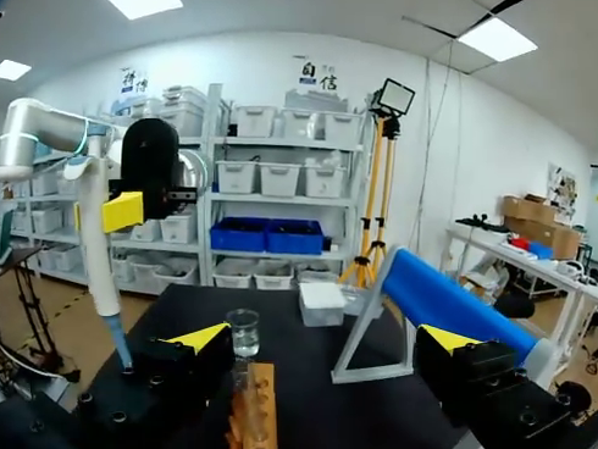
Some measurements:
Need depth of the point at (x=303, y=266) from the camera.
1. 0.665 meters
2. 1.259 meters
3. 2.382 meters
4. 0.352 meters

3. 2.382 meters

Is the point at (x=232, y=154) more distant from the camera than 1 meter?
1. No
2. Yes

2. Yes

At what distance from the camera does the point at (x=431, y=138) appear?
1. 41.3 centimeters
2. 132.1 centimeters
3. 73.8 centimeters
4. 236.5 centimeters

4. 236.5 centimeters

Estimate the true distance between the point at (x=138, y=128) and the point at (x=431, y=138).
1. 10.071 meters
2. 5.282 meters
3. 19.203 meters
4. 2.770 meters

4. 2.770 meters

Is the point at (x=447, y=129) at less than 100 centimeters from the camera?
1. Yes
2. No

2. No

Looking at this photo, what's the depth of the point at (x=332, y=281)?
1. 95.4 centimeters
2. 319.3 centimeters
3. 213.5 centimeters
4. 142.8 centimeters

3. 213.5 centimeters

